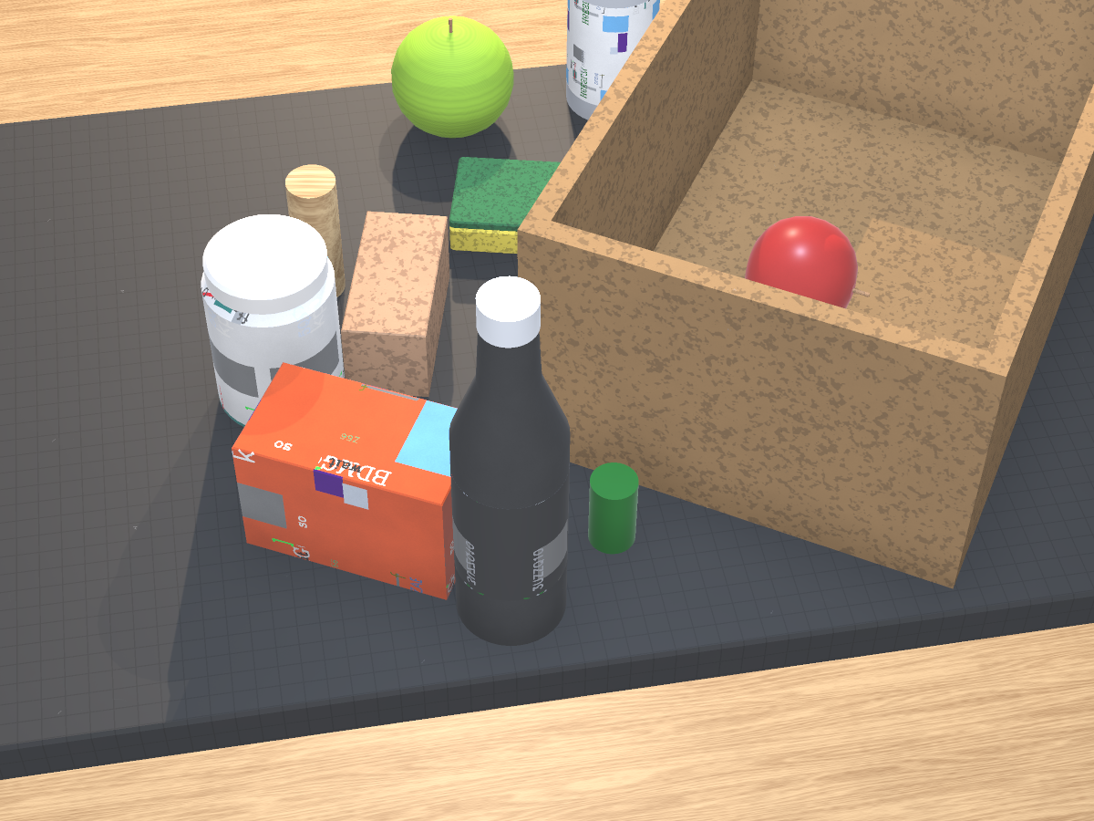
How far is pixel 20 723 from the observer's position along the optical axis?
1.069 metres

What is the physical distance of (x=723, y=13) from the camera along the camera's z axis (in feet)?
4.224

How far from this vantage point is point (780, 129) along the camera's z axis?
1.385 meters

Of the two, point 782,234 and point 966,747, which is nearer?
point 782,234

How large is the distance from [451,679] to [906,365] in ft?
0.946

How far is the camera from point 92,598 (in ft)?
3.685

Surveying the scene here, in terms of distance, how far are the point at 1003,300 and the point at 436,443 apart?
397mm

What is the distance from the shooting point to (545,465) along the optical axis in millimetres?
1005

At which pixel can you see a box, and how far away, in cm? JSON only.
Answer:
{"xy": [350, 479], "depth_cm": 107.5}

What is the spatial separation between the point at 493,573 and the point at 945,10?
20.09 inches

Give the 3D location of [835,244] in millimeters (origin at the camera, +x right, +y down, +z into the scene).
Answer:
(170, -98, 1215)

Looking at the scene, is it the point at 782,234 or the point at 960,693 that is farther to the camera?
the point at 960,693

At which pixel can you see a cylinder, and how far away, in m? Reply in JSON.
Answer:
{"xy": [613, 507], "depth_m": 1.116}

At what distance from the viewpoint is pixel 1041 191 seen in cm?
134.5

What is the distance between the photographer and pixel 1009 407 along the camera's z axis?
1111mm

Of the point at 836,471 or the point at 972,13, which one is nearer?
the point at 836,471

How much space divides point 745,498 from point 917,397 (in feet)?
0.475

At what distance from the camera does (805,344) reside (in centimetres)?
104.6

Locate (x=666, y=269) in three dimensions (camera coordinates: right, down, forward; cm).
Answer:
(6.1, -7.2, 105.4)
